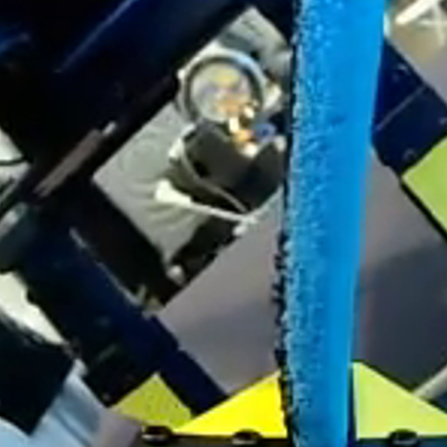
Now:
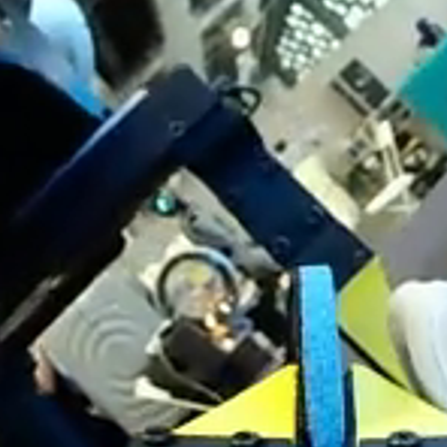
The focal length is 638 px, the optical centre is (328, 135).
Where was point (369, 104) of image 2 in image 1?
out of view
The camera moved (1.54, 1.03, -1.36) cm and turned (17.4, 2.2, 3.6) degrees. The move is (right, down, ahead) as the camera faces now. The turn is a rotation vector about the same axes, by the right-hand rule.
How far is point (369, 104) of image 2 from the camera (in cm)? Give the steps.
In image 1: out of view, so can't triangulate
Depth ≈ 646.4 cm
